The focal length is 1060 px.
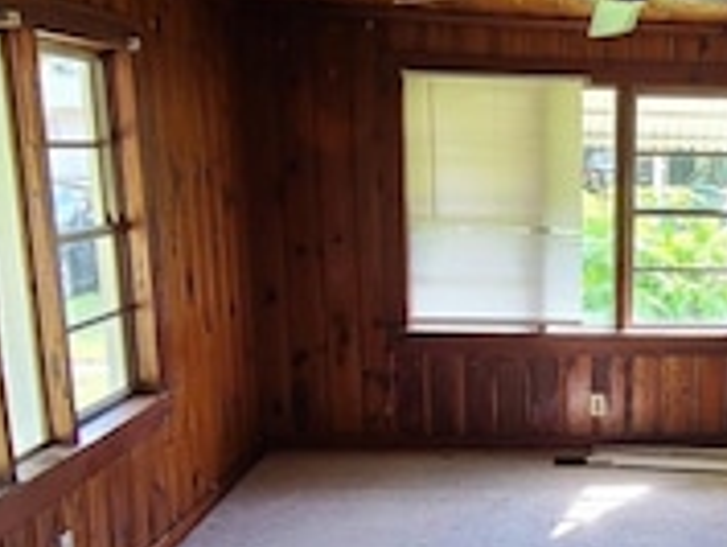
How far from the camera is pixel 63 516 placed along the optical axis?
345cm

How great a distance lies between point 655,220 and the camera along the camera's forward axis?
5.13 metres

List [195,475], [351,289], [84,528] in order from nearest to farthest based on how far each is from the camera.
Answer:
[84,528] → [195,475] → [351,289]

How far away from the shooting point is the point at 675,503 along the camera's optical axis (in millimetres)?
4298

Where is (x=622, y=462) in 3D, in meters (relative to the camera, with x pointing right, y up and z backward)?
(1.21, -0.89, -4.89)

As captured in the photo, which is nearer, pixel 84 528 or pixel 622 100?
pixel 84 528

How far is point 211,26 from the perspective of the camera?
485cm

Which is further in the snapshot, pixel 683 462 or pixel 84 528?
pixel 683 462

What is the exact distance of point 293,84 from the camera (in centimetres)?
529

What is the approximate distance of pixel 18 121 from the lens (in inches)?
130

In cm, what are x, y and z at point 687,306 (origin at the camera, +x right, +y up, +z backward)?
(161, -15, -516)

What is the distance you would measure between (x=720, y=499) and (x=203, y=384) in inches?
86.2

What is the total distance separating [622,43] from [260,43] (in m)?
1.63

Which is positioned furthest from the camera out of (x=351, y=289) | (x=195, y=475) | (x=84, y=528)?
(x=351, y=289)

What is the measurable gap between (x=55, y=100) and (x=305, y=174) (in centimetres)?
172

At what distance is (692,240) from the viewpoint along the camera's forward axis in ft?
16.8

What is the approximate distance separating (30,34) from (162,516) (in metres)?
1.73

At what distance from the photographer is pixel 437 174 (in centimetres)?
527

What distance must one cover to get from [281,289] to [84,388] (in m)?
1.67

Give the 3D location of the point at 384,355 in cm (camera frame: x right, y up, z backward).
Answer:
(13, -41, -540)

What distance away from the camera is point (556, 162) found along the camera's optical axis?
5157 millimetres

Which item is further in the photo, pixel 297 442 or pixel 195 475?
pixel 297 442

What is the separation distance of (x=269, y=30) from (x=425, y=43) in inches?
27.1
